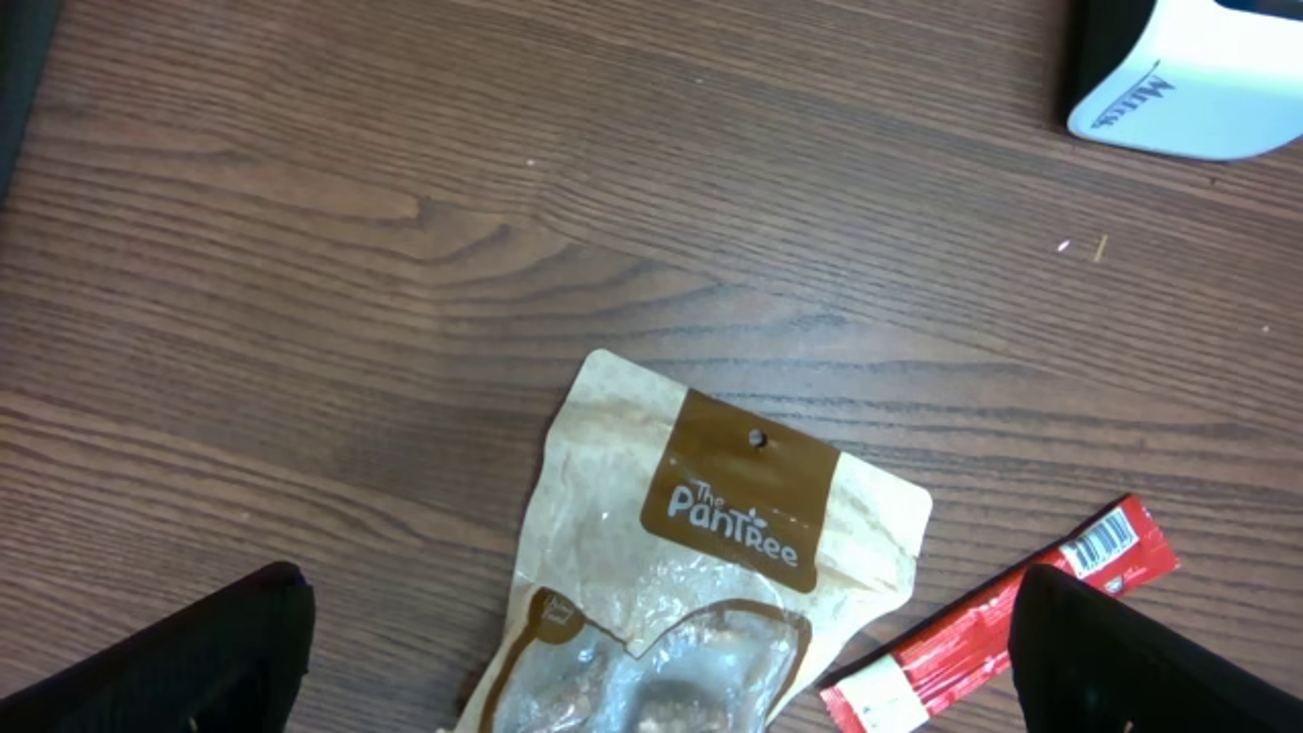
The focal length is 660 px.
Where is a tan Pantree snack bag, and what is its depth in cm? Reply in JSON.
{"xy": [721, 538], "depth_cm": 24.6}
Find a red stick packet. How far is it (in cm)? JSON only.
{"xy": [943, 660], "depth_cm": 26.6}
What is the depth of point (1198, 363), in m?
0.289
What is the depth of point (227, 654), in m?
0.075
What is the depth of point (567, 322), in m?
0.282
